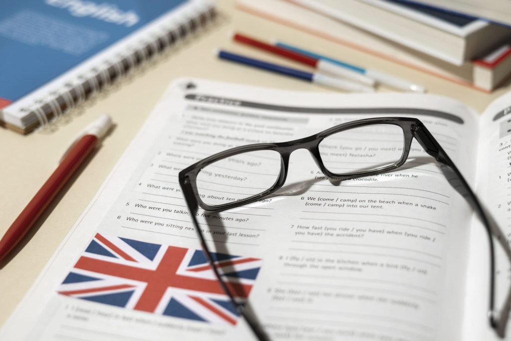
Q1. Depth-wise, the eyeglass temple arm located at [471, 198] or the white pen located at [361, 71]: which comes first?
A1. The eyeglass temple arm.

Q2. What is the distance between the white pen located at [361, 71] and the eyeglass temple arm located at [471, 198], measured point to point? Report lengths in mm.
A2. 146 millimeters.

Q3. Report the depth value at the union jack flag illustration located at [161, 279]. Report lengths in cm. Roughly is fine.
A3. 40 centimeters.

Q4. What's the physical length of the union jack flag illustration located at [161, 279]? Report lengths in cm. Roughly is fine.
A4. 9 centimeters.

